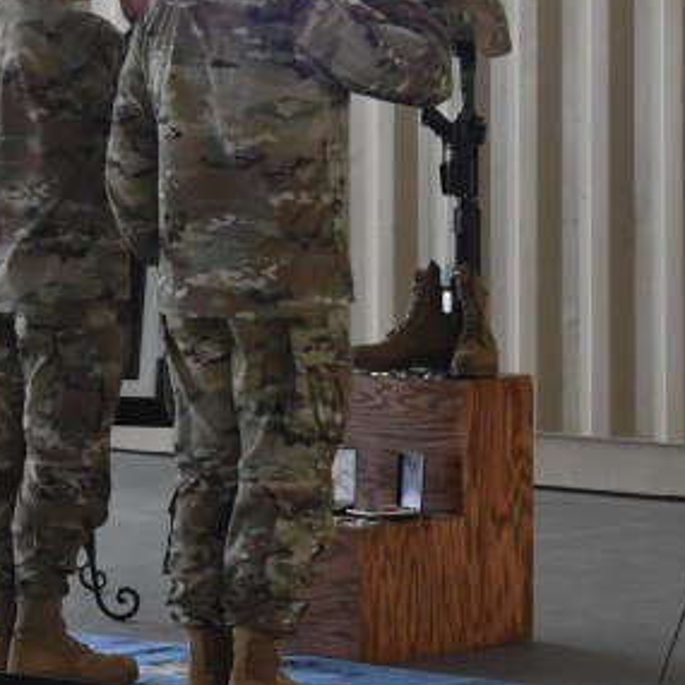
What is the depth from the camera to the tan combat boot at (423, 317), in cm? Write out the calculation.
Edge pixels: (441, 268), (357, 370)
Actual span across the line of sight ≈ 30.9 cm
Span in pixels = √((441 - 357)² + (370 - 268)²) = 132 px
Focal length ≈ 4210 px
Distance from the camera = focal length × actual span / span in pixels = 4210 × 30.9 / 132 = 985.5 cm
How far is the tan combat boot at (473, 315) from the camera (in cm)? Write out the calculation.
Edge pixels: (469, 266), (469, 379)
Actual span across the line of sight ≈ 25.8 cm
Span in pixels = 379 - 266 = 113 px
Distance from the camera = focal length × actual span / span in pixels = 4210 × 25.8 / 113 = 961.2 cm
